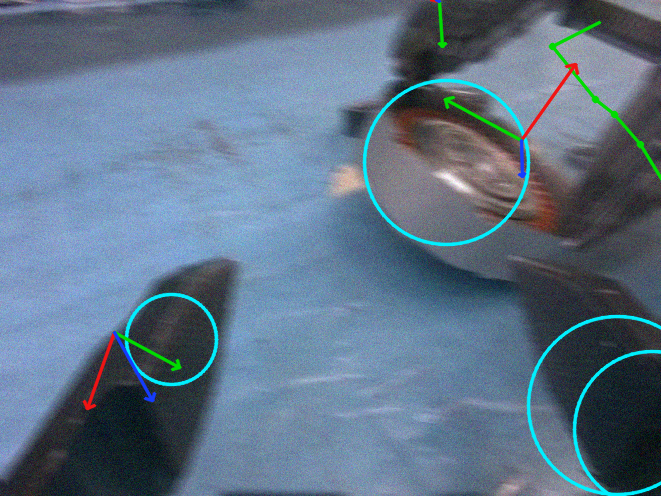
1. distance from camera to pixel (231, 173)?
Roughly 22.9 cm
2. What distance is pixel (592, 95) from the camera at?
Roughly 30.4 cm
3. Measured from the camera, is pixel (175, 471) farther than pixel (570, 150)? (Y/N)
N
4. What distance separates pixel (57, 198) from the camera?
Roughly 21.5 cm
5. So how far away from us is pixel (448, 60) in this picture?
Roughly 16.8 cm
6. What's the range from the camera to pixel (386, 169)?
Roughly 14.8 cm
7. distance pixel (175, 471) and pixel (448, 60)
Roughly 17.1 cm
